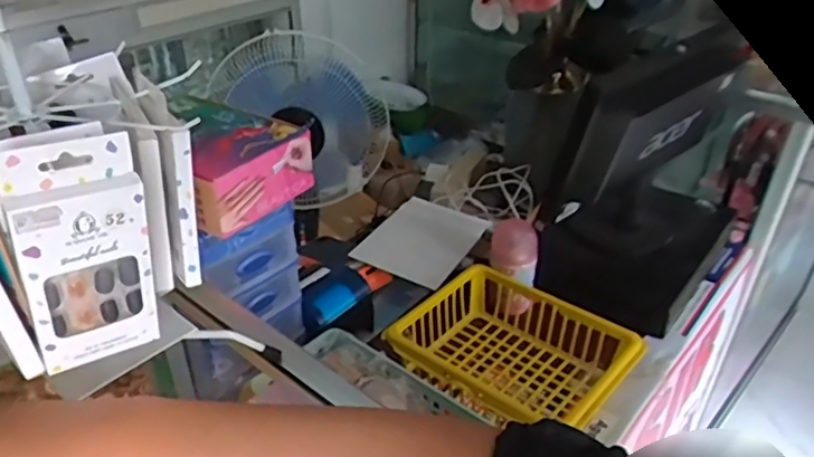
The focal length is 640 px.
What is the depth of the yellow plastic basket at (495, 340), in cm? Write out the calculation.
Edges: (406, 313), (604, 402)
Physical size ≈ 27.6 cm
Size in the image = √((604 - 406)² + (402 - 313)²) = 217 px
Distance = focal length × physical size / size in the image = 640 × 27.6 / 217 = 81.4 cm
